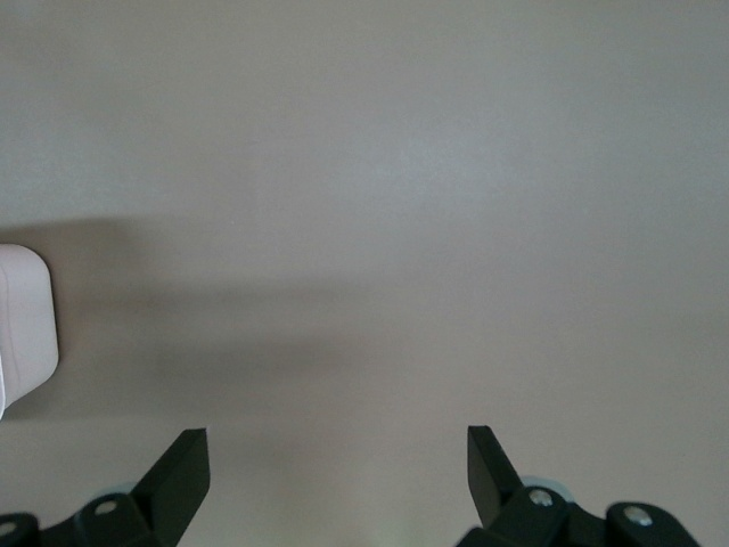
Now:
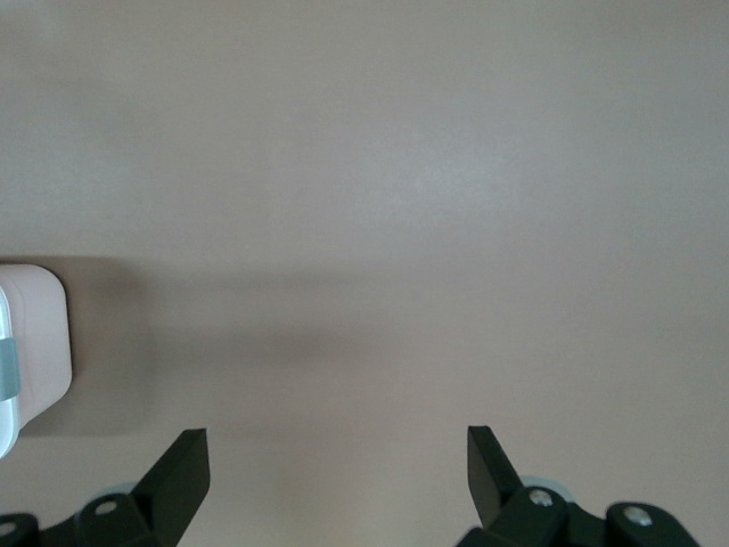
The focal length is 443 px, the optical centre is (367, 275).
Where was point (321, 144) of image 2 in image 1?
[307, 119]
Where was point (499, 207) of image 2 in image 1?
[485, 180]
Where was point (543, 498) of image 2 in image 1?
on the gripper
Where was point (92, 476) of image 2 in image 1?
[81, 462]
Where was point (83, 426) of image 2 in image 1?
[71, 411]
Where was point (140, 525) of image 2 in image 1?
on the gripper
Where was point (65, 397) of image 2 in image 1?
[51, 379]
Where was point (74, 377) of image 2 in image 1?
[61, 360]
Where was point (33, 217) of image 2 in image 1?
[15, 198]
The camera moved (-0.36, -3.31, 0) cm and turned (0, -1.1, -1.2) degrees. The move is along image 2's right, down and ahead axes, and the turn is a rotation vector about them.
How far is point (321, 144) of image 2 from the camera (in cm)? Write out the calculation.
In image 1: (307, 119)
Lens distortion: small
Corrected for the turn = (307, 119) rotated by (0, 1.1, 1.2) degrees = (319, 118)
Disparity in y = 118 − 144 = -26 px
Pixels from centre = 118 − 275 = -157 px
Depth = (focal length × move down − pixels from centre × move ahead) ÷ disparity = (443 × (-3.31) − (-157) × 0) ÷ (-26) = (-1466.33 − 0) ÷ (-26) = -1466.33 ÷ (-26) = 56.4 cm
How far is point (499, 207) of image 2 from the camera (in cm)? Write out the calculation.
In image 1: (485, 180)
Lens distortion: small
Corrected for the turn = (485, 180) rotated by (0, 1.1, 1.2) degrees = (496, 182)
Disparity in y = 182 − 207 = -25 px
Pixels from centre = 182 − 275 = -93 px
Depth = (focal length × move down − pixels from centre × move ahead) ÷ disparity = (443 × (-3.31) − (-93) × 0) ÷ (-25) = (-1466.33 − 0) ÷ (-25) = -1466.33 ÷ (-25) = 58.7 cm
